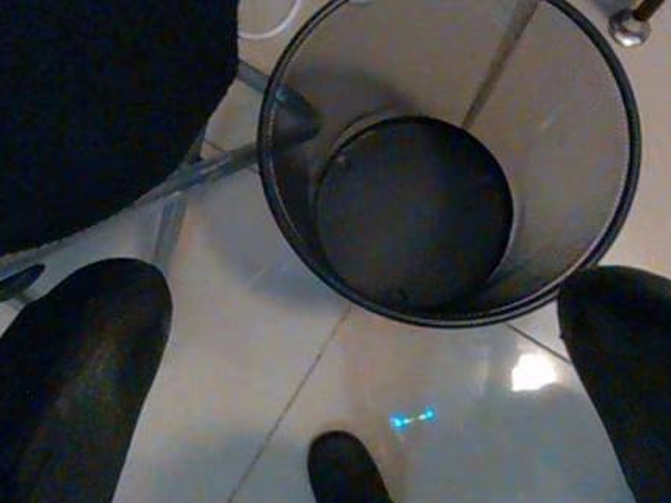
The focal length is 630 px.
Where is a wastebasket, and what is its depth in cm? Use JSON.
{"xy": [450, 138], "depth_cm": 71.0}
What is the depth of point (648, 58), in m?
0.709
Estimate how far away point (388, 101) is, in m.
0.682
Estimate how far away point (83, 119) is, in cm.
19.7
